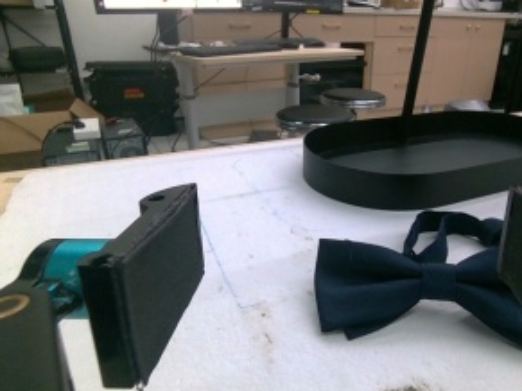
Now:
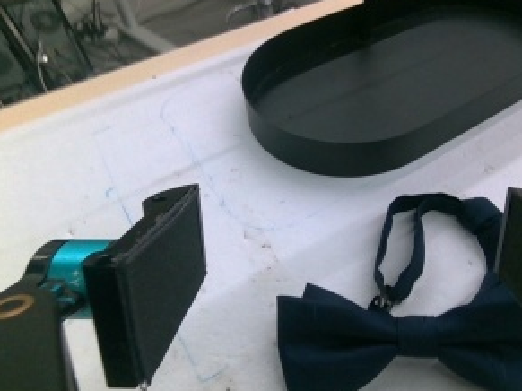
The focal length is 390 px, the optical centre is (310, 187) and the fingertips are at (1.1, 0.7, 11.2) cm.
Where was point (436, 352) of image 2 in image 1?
[454, 287]
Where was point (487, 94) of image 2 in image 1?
[500, 163]
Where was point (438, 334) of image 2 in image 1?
[457, 272]
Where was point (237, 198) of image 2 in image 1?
[288, 211]
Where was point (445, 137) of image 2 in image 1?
[468, 195]
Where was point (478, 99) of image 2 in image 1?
[492, 165]
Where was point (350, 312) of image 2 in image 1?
[382, 252]
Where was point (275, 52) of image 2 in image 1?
[329, 140]
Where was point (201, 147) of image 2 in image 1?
[262, 184]
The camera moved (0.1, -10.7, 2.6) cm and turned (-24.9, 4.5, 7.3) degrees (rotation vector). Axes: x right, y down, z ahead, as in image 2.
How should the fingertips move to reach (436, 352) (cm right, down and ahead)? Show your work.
Same point in image 1: (454, 287)
Lens distortion: small
Without the rotation = (454, 287) rotated by (24.9, -4.5, -7.3) degrees = (419, 98)
Disparity in y = 98 − 352 = -254 px
Pixels from centre = 98 − 187 = -89 px
Depth = (focal length × move down − pixels from centre × move ahead) ÷ disparity = (390 × (-10.7) − (-89) × 2.6) ÷ (-254) = (-4173 − (-231.4)) ÷ (-254) = -3941.6 ÷ (-254) = 15.5 cm
Right of the camera = (x − centre x) × depth ÷ focal length = (436 − 310) × 15.5 ÷ 390 = 5.0 cm
Down from the camera = (y − centre y) × depth ÷ focal length = (352 − 187) × 15.5 ÷ 390 = 6.6 cm
Offset = (right, down, depth) − fingertips = (5.0, 6.6, 15.5) − (1.1, 0.7, 11.2) = (3.9, 5.9, 4.3) cm
Would closing now pinch that exact spot? no
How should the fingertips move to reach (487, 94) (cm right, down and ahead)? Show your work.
Same point in image 1: (500, 163)
Lens distortion: small
Without the rotation = (500, 163) rotated by (24.9, -4.5, -7.3) degrees = (471, -46)
Disparity in y = -46 − 94 = -140 px
Pixels from centre = -46 − 187 = -233 px
Depth = (focal length × move down − pixels from centre × move ahead) ÷ disparity = (390 × (-10.7) − (-233) × 2.6) ÷ (-140) = (-4173 − (-605.8)) ÷ (-140) = -3567.2 ÷ (-140) = 25.5 cm
Right of the camera = (x − centre x) × depth ÷ focal length = (487 − 310) × 25.5 ÷ 390 = 11.6 cm
Down from the camera = (y − centre y) × depth ÷ focal length = (94 − 187) × 25.5 ÷ 390 = -6.1 cm
Offset = (right, down, depth) − fingertips = (11.6, -6.1, 25.5) − (1.1, 0.7, 11.2) = (10.5, -6.8, 14.3) cm
Would closing now pinch that exact spot? no
